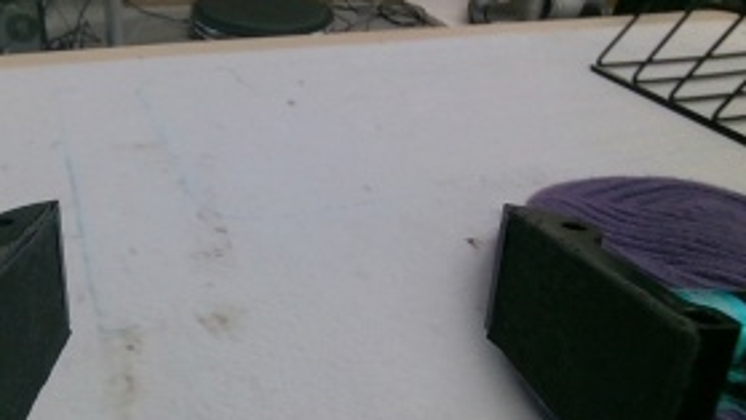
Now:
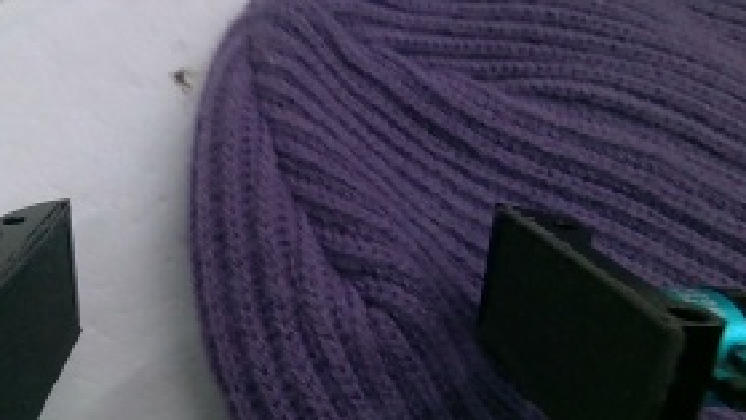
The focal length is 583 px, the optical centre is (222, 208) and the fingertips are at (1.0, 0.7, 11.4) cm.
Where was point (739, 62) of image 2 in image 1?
out of view
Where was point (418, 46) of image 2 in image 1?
[619, 241]
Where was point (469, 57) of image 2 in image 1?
[649, 250]
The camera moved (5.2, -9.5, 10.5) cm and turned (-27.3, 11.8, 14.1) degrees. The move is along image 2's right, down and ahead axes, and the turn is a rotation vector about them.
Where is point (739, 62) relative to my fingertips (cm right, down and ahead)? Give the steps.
Same point in image 1: out of view, so can't triangulate
Depth ≈ 12.9 cm
Right of the camera ≈ 11.6 cm
Down from the camera ≈ -3.3 cm
Offset = (right, down, depth) − fingertips = (11.6, -3.3, 12.9) − (1.0, 0.7, 11.4) = (10.6, -4.0, 1.5) cm
If I closed now, would that point be between the fingertips? no
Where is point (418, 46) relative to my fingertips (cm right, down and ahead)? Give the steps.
Same point in image 1: (619, 241)
Lens distortion: small
Corrected for the turn = (619, 241) rotated by (27.3, -11.8, -14.1) degrees = (461, -127)
Disparity in y = -127 − 46 = -173 px
Pixels from centre = -127 − 208 = -335 px
Depth = (focal length × move down − pixels from centre × move ahead) / disparity = (583 × (-9.5) − (-335) × 10.5) / (-173) = (-5538.5 − (-3517.5)) / (-173) = -2021 / (-173) = 11.7 cm
Right of the camera = (x − centre x) × depth / focal length = (418 − 222) × 11.7 / 583 = 3.9 cm
Down from the camera = (y − centre y) × depth / focal length = (46 − 208) × 11.7 / 583 = -3.3 cm
Offset = (right, down, depth) − fingertips = (3.9, -3.3, 11.7) − (1.0, 0.7, 11.4) = (2.9, -4.0, 0.3) cm
If I closed now, would that point be between the fingertips? no
